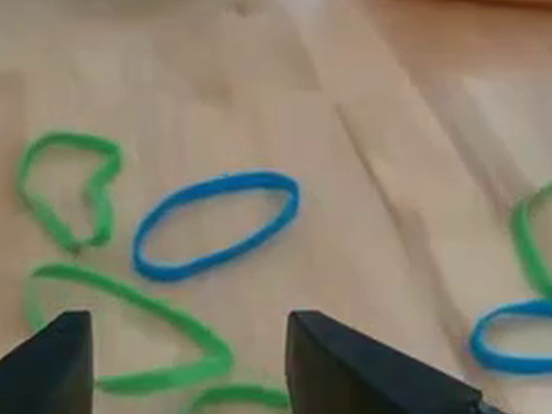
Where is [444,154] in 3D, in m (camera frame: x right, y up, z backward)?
(0.070, 0.022, -0.339)

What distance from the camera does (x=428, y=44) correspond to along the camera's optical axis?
16.08 inches

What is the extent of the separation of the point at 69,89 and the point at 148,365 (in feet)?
0.475

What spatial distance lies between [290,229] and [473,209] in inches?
3.17

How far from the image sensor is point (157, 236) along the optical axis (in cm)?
26.2

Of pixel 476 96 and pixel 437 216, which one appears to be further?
pixel 476 96

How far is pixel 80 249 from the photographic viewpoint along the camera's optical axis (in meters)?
0.249

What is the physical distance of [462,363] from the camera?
25.4 centimetres

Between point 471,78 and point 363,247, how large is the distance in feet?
0.487

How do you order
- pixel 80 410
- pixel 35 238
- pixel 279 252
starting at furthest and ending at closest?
pixel 279 252 → pixel 35 238 → pixel 80 410

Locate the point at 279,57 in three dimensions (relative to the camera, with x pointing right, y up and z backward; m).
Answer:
(0.000, 0.073, -0.369)

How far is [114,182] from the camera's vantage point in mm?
277

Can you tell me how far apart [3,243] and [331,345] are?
17.9 centimetres

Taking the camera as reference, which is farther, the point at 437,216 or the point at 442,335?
the point at 437,216

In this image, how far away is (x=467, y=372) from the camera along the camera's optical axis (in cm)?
25.2

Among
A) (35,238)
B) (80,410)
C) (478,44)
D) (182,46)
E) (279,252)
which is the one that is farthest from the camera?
(478,44)

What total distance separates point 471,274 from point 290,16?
180 millimetres

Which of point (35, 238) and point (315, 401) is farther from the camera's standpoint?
point (35, 238)

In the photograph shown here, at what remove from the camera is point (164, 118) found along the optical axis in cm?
31.3

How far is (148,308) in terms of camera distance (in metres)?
0.237

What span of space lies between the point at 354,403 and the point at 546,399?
0.186 meters

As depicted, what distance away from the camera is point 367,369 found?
3.43 inches

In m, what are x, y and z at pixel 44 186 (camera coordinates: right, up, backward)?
(-0.087, 0.008, -0.267)
